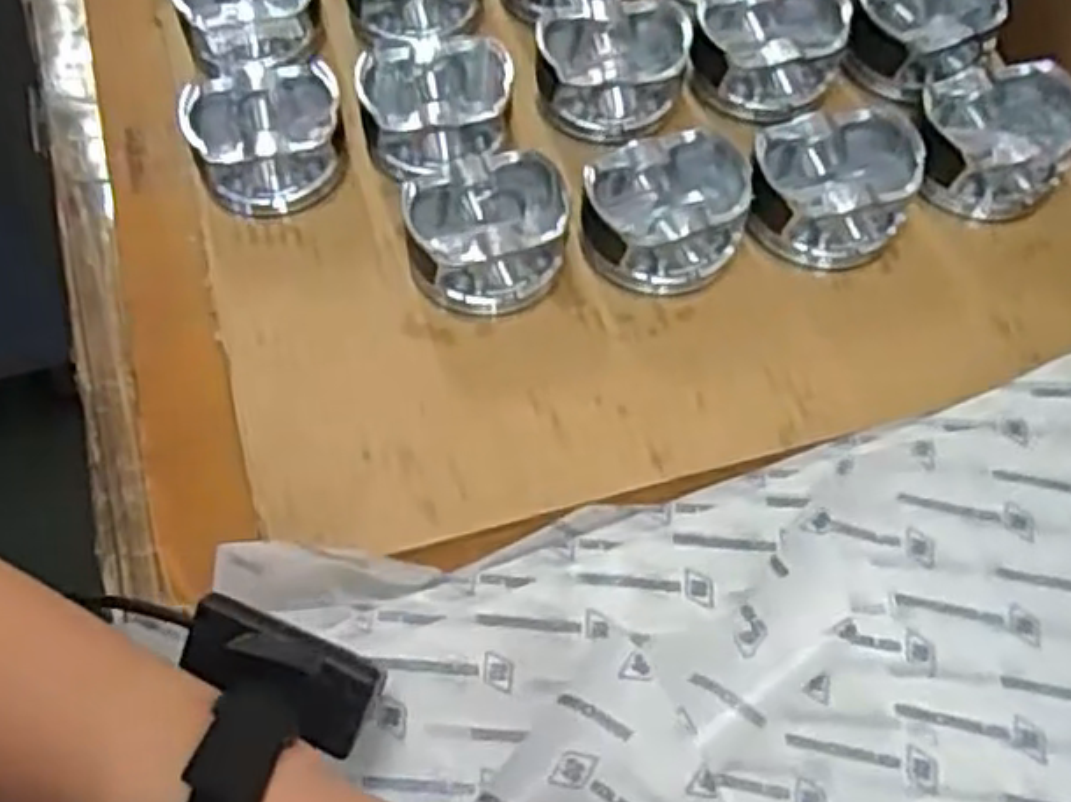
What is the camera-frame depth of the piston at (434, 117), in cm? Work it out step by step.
Edge pixels: (355, 93), (513, 93)
Actual size across the view ≈ 8.5 cm
Size in pixels = 513 − 355 = 158 px
Focal length ≈ 1120 px
Distance = focal length × actual size / size in pixels = 1120 × 8.5 / 158 = 60.3 cm
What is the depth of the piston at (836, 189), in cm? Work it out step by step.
Edge pixels: (751, 180), (923, 180)
Actual size across the view ≈ 8.8 cm
Size in pixels = 923 − 751 = 172 px
Distance = focal length × actual size / size in pixels = 1120 × 8.8 / 172 = 57.3 cm
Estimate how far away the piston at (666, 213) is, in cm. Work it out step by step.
Edge pixels: (580, 211), (750, 211)
Actual size across the view ≈ 8.7 cm
Size in pixels = 750 − 580 = 170 px
Distance = focal length × actual size / size in pixels = 1120 × 8.7 / 170 = 57.3 cm
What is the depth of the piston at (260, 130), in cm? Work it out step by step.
Edge pixels: (181, 134), (344, 134)
Actual size across the view ≈ 8.7 cm
Size in pixels = 344 − 181 = 163 px
Distance = focal length × actual size / size in pixels = 1120 × 8.7 / 163 = 59.8 cm
